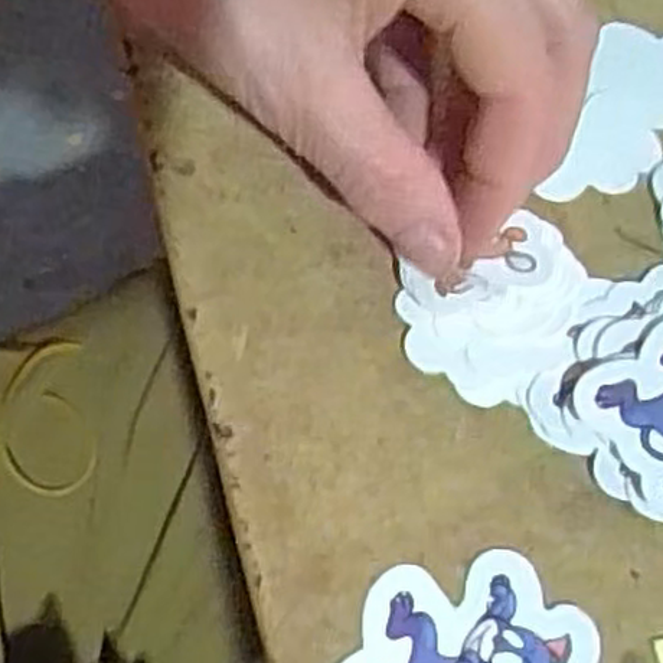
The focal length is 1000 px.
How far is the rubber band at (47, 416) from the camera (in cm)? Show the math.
Edge pixels: (35, 347), (57, 499)
Real size ≈ 6.2 cm
Size in the image = √((57 − 35)² + (499 − 347)²) = 154 px
Depth = focal length × real size / size in the image = 1000 × 6.2 / 154 = 40.3 cm
